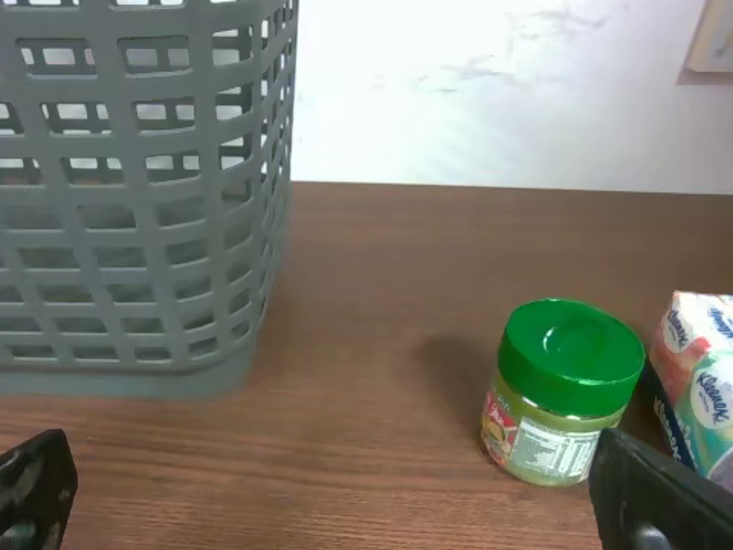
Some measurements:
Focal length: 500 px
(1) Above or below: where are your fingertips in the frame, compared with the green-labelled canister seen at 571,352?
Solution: below
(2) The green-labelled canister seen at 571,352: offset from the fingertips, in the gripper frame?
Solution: right: 11.1 cm, down: 6.1 cm, forward: 12.8 cm
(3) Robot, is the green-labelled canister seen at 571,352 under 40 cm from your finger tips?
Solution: yes
